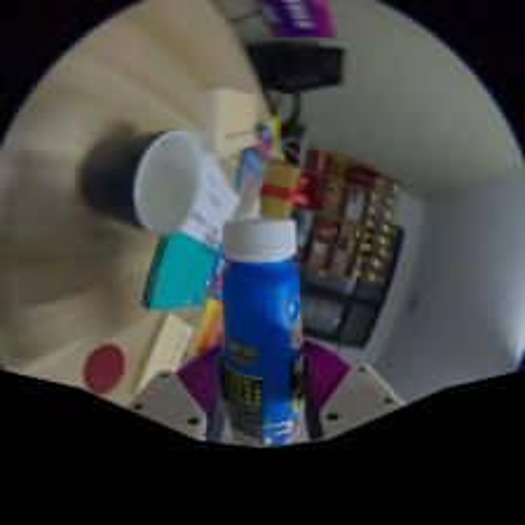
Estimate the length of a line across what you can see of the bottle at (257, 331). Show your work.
Physical span ≈ 4.4 cm
Edges: (223, 331), (301, 331)
Span in the image = 301 - 223 = 78 px
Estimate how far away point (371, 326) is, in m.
3.302
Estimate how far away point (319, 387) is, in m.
0.090
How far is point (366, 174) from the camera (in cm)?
273.9
